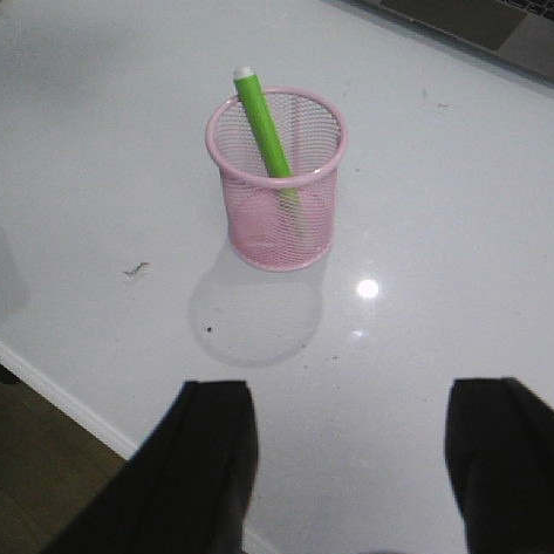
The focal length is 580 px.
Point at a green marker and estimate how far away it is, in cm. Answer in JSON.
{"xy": [245, 79], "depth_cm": 36.2}
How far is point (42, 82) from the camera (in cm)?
52.9
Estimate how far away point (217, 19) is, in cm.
59.7
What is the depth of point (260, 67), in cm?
55.7
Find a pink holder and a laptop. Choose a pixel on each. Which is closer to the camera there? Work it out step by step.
Pink holder: pixel (279, 216), depth ≈ 37.0 cm
Laptop: pixel (549, 38), depth ≈ 58.9 cm
Comparison: 37.0 < 58.9
Closer: pink holder
